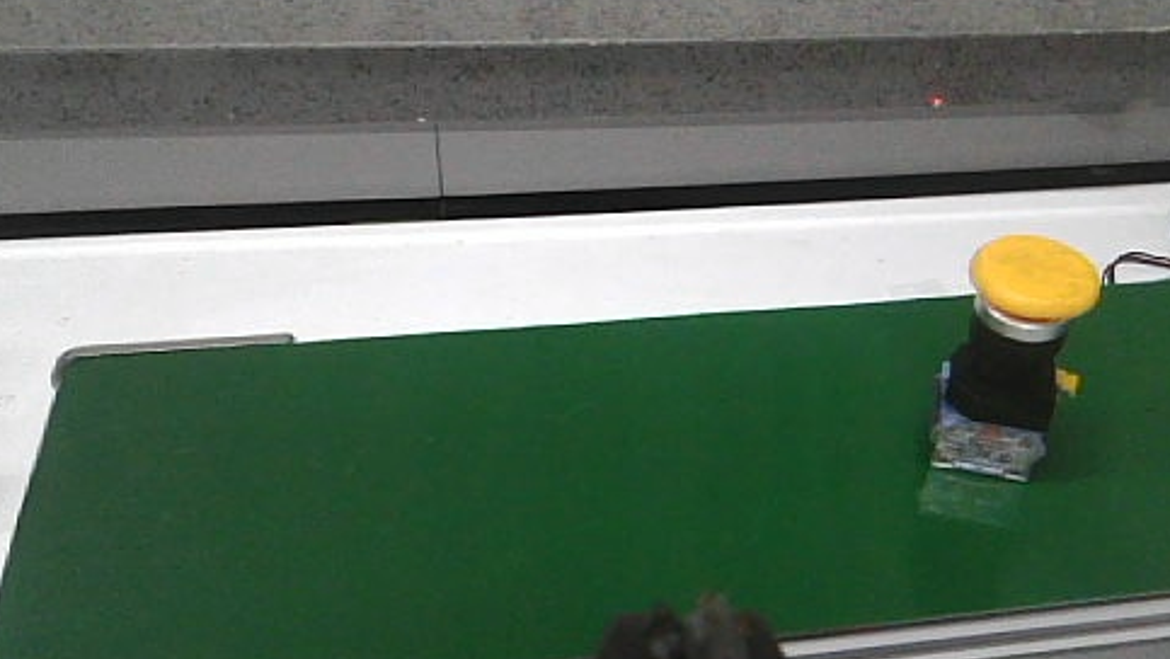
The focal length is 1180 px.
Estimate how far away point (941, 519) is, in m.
0.38
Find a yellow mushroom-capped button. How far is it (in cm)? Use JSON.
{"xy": [1033, 277], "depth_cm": 34.5}
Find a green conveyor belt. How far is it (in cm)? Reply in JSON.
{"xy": [257, 522], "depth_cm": 35.9}
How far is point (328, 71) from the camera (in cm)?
53.1
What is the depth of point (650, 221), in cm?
60.8
